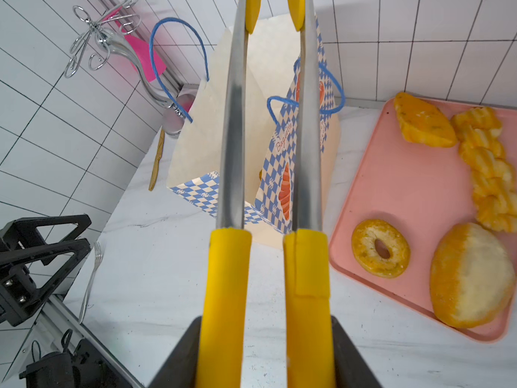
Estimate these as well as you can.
Report fingertip-to-round bun at (384,258) range.
A: 41.5 centimetres B: 58.9 centimetres
A: 41.5 centimetres
